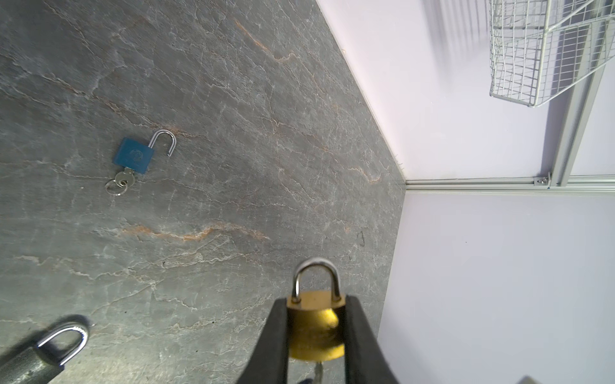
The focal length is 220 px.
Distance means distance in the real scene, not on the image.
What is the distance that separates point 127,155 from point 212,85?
12.3 cm

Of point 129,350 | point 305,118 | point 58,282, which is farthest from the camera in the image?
point 305,118

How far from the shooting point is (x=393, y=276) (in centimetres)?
70.6

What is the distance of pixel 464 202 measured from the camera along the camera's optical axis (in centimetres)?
71.7

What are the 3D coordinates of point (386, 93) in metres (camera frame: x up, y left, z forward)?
(0.234, -0.197, 0.565)

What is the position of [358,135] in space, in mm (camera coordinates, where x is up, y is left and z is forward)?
(123, -115, 533)

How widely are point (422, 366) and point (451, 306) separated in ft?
0.548

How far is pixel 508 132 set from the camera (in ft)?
1.794

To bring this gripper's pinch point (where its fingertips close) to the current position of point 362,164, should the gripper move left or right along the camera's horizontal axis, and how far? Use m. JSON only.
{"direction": "right", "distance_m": 0.131}

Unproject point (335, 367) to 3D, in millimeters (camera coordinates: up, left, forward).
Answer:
(-46, -7, 60)

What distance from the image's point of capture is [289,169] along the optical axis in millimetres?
361

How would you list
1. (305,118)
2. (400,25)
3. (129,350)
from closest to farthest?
(129,350)
(305,118)
(400,25)

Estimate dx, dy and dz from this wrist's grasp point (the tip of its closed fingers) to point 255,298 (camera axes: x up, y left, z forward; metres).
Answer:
(-0.097, 0.080, 0.219)

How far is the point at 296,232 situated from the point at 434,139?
0.518m

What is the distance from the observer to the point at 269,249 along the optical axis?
12.98 inches

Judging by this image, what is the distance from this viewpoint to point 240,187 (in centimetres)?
29.4

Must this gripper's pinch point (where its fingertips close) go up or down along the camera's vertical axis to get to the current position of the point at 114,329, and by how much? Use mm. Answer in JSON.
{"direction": "down", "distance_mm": 70}

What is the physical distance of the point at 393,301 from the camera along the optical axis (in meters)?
0.672

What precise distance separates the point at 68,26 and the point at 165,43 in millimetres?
71

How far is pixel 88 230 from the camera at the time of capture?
0.610 feet

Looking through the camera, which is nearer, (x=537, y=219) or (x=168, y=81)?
(x=168, y=81)

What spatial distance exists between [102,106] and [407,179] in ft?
2.829

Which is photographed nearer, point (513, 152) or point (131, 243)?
point (131, 243)

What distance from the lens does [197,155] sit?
25.2cm

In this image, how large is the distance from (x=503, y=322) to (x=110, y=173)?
816 millimetres

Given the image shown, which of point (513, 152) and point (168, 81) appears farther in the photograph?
point (513, 152)

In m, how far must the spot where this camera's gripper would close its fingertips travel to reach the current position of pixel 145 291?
0.211
